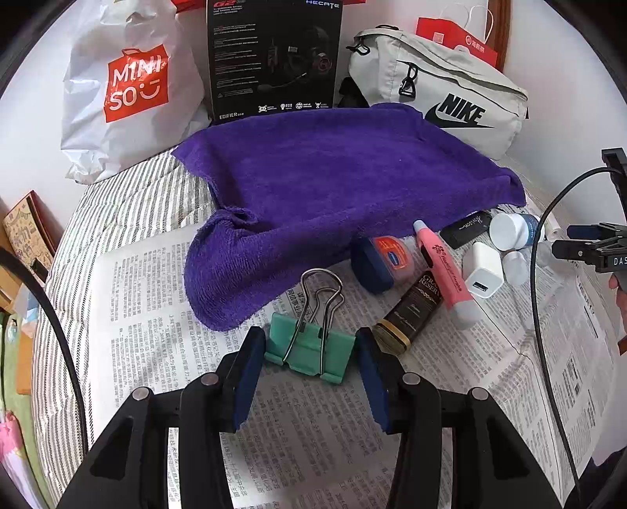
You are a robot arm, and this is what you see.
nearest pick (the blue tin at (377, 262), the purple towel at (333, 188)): the blue tin
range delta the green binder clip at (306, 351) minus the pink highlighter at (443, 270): -0.023 metres
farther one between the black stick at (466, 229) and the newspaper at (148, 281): the black stick
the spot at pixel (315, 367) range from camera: 0.108 metres
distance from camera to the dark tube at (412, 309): 0.129 metres
